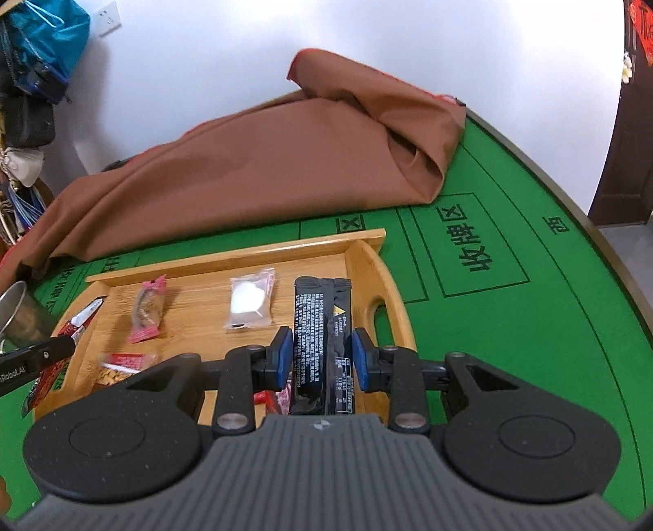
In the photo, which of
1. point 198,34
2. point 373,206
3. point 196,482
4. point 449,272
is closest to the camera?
point 196,482

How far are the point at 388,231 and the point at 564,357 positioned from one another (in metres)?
0.224

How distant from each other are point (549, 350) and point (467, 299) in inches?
3.62

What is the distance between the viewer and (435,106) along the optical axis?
37.9 centimetres

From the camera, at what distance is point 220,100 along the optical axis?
0.735 metres

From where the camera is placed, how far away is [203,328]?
25.7 centimetres

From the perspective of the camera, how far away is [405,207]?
1.166 feet

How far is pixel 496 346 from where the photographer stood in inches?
8.35

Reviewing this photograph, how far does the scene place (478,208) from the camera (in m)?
0.337

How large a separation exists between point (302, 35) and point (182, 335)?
741 millimetres

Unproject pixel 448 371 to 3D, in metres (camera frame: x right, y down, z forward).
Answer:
(0.040, 0.035, 0.085)

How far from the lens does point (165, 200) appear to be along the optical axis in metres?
0.378

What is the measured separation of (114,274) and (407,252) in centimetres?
34.4

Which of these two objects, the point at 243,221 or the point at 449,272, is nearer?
the point at 449,272

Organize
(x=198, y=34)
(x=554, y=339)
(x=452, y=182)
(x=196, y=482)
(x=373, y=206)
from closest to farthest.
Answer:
(x=196, y=482), (x=554, y=339), (x=373, y=206), (x=452, y=182), (x=198, y=34)

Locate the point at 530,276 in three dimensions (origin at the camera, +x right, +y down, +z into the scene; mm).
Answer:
(208, 15, 253)

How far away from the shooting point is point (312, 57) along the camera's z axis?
0.463m

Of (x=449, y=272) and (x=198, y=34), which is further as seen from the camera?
(x=198, y=34)

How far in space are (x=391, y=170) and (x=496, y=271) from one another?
0.167 m

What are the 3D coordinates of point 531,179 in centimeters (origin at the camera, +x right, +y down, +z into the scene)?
(31.6, -12.2, 36.9)

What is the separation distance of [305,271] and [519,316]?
0.205 metres

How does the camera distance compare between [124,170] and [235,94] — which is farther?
[235,94]

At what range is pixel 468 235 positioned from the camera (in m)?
0.307
